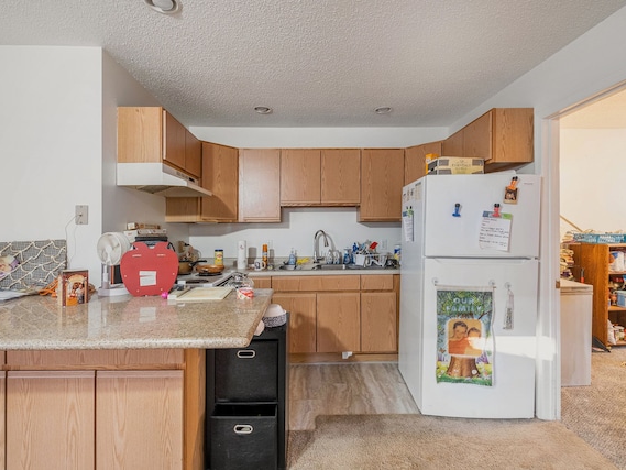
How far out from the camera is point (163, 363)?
1.14m

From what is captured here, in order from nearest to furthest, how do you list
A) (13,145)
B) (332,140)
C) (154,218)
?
(13,145), (154,218), (332,140)

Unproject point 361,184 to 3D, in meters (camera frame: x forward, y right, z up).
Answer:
(2.95, 0.49, 0.51)

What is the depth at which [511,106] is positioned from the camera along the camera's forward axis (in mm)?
2201

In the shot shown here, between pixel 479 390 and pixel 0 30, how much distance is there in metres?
3.50

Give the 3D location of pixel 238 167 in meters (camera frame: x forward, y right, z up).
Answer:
(2.95, -0.74, 0.67)

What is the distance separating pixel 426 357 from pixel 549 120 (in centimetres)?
175

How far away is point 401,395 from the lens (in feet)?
7.18

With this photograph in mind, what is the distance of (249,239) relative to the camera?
3.26 m

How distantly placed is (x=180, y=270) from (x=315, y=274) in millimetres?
1211

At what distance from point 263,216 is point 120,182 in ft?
4.13

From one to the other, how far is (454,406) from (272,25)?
99.3 inches

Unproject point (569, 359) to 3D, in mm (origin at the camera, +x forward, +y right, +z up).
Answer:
(2265, 2012, -975)

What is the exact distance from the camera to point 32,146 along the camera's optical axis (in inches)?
71.4

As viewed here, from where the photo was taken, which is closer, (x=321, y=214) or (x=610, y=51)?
(x=610, y=51)

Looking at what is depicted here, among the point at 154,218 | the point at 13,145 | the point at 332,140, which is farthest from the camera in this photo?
the point at 332,140

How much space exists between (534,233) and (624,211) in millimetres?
2549

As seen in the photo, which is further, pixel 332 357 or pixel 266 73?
pixel 332 357

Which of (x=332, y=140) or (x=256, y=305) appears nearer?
(x=256, y=305)

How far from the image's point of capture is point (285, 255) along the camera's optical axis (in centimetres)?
326

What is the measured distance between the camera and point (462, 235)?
1.85 meters

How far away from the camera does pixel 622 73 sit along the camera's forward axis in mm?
1409

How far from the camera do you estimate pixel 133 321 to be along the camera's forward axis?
111cm
